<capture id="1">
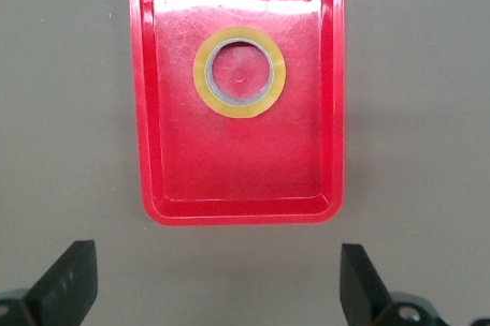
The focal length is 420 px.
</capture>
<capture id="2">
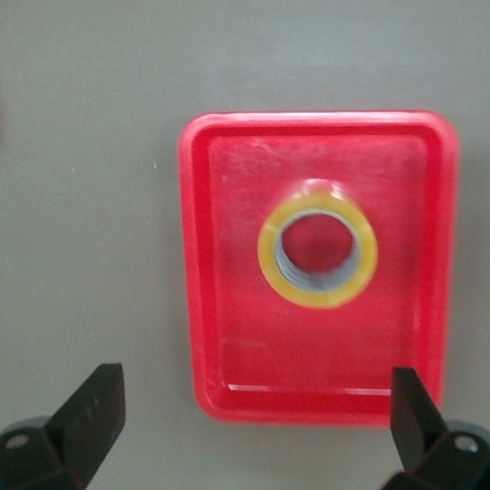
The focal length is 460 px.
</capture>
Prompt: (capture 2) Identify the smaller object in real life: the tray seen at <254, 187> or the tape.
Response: the tape

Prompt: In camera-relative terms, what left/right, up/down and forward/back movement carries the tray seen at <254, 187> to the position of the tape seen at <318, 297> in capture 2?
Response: 6 cm to the right, 11 cm down, 4 cm back

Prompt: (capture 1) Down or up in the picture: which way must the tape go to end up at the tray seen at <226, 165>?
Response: down

